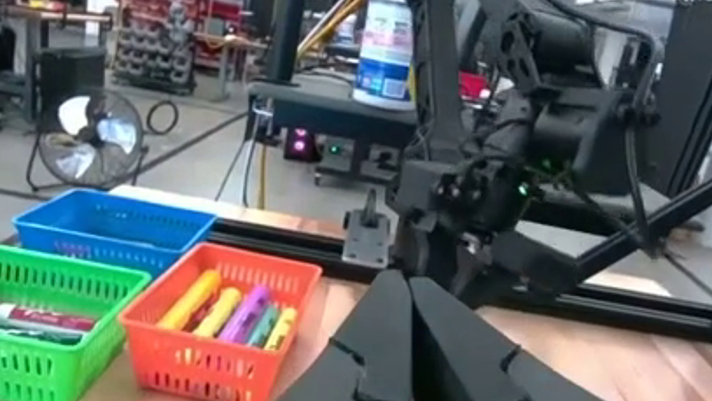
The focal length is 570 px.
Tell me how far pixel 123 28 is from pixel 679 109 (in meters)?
4.108

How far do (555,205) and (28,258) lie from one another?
766 mm

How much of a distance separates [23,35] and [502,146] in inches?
169.27

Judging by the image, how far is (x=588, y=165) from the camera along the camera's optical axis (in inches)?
15.46

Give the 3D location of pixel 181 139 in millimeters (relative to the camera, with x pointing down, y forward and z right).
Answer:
(-423, 3934, -1209)

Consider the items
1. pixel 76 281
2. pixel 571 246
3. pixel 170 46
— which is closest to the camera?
pixel 76 281

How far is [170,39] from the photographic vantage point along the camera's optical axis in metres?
4.657

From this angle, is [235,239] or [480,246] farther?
[235,239]

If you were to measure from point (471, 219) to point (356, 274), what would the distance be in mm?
201

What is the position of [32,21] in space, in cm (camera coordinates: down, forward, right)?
(-114.5, 363.1, -207.6)

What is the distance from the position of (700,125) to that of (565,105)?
12.352ft

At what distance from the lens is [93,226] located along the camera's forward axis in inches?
22.64

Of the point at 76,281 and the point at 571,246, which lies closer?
the point at 76,281

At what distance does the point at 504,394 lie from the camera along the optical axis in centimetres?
6.3

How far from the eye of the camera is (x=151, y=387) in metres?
0.390

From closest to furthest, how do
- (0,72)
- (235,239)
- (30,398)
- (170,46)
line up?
(30,398) → (235,239) → (0,72) → (170,46)

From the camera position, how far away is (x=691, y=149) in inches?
140.98

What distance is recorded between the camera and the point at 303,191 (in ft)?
11.061

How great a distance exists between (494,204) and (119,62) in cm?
472.2

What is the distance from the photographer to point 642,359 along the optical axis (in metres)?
0.554

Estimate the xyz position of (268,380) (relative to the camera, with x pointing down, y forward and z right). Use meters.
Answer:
(0.118, 0.370, -0.057)

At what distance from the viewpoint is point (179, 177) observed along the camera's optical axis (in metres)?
3.188

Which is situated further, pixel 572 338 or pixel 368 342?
pixel 572 338
